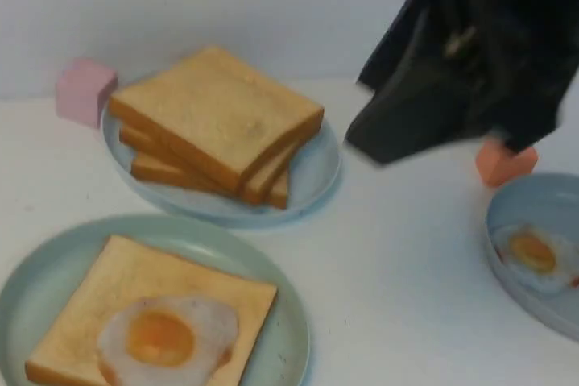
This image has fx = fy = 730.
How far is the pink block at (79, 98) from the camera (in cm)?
57.7
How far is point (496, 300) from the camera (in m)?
0.562
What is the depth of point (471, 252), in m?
0.593
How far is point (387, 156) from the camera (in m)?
0.308
